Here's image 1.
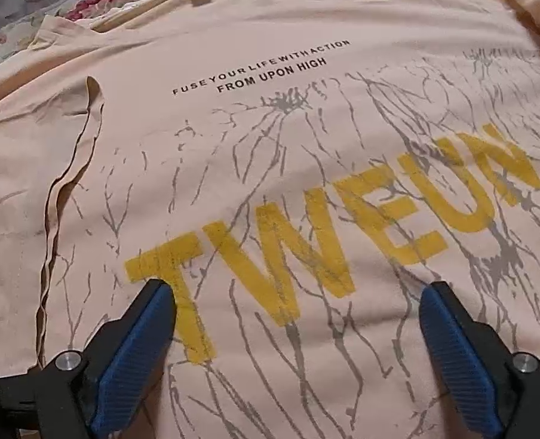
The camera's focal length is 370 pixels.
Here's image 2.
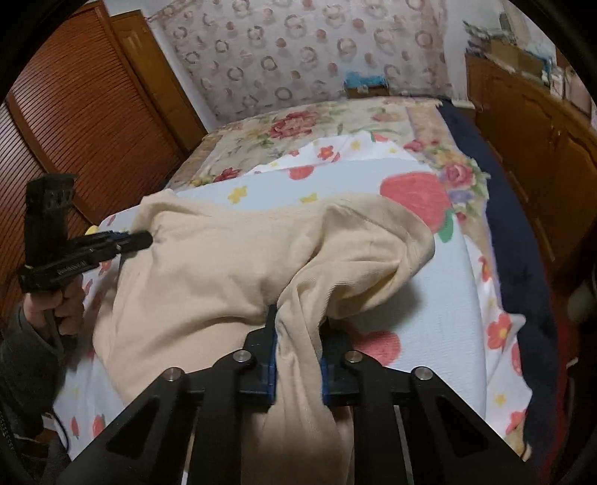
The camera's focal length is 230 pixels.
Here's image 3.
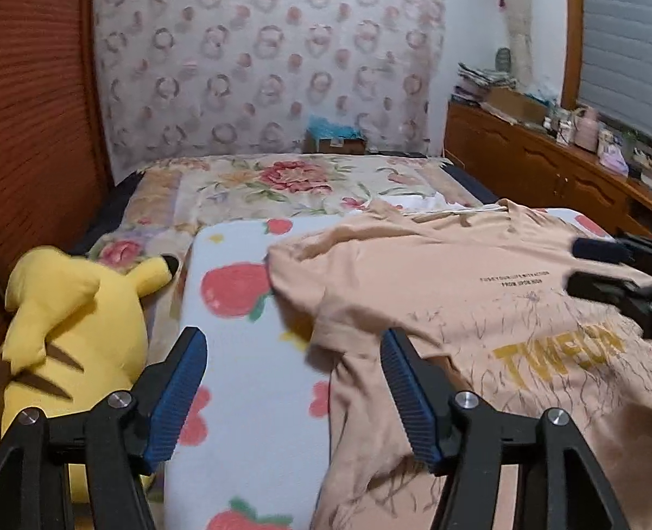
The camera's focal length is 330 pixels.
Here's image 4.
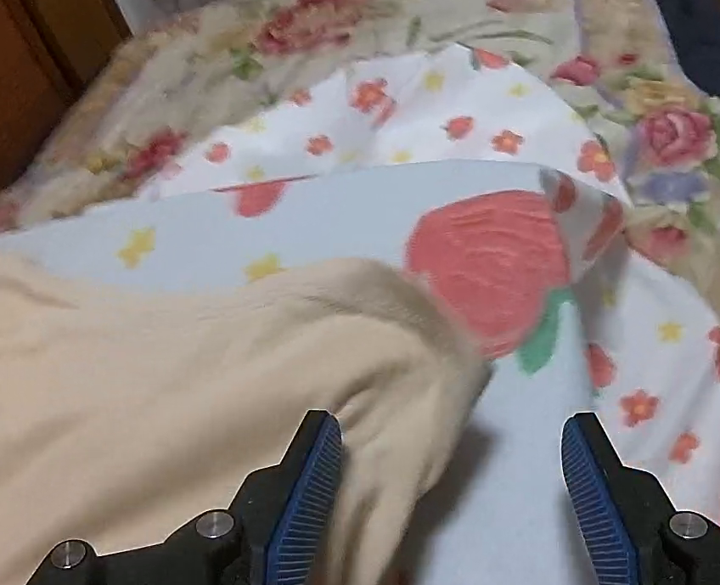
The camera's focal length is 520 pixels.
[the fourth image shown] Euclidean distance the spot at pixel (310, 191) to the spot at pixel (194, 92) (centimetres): 78
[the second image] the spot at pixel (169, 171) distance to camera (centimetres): 107
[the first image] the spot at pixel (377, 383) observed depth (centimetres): 10
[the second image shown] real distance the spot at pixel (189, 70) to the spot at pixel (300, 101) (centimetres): 104
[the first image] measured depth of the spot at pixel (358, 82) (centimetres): 17
